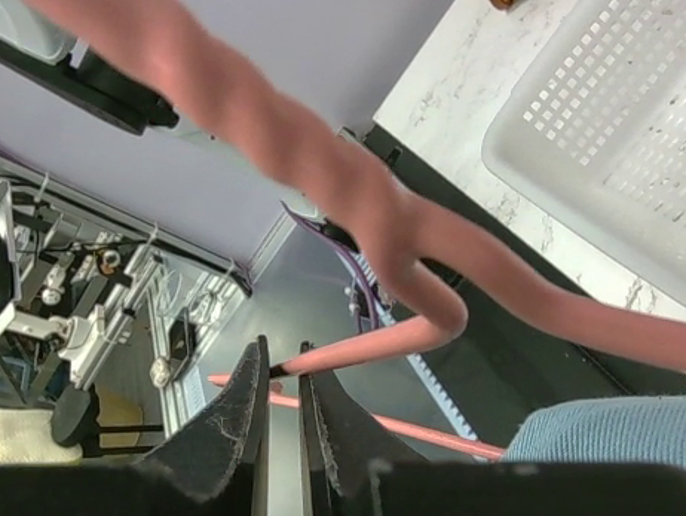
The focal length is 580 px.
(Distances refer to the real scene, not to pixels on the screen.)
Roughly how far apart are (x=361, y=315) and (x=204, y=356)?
0.411 metres

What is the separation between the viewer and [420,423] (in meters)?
0.576

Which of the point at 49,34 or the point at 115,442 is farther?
the point at 115,442

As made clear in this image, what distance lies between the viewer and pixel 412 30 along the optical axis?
2.931 ft

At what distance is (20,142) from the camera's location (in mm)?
763

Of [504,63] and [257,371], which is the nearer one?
[257,371]

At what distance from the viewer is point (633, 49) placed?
1.670 ft

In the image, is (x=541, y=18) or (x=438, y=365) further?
(x=541, y=18)

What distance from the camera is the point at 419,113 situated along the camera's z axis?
791mm

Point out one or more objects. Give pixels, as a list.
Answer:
- pink hanger [245, 110]

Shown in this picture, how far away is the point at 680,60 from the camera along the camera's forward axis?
0.510 metres

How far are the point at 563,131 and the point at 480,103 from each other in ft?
0.639

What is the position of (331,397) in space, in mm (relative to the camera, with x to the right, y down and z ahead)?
(-2, 25, 103)

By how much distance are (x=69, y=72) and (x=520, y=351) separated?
1.418 feet

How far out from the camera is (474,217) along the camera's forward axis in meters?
0.636

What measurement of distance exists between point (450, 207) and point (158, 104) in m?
0.357

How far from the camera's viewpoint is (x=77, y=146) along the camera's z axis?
79.3 centimetres

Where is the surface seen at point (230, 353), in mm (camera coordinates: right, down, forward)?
(-182, 155, 927)
